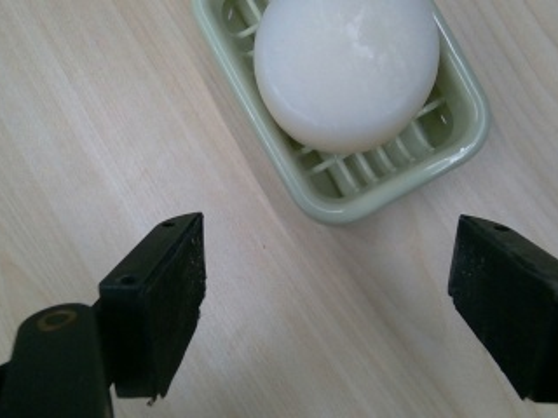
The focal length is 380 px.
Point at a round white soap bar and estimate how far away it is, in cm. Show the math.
Pixel: (349, 51)
Opposite edges: (257, 76), (435, 76)
Apparent size = 435 - 257 = 178 px
Real size ≈ 6.0 cm
Depth = focal length × real size / apparent size = 380 × 6.0 / 178 = 12.8 cm
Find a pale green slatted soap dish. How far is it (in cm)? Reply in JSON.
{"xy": [340, 187], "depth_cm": 17.4}
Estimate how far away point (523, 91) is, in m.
0.173
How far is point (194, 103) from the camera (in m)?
0.184
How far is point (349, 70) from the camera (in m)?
0.125
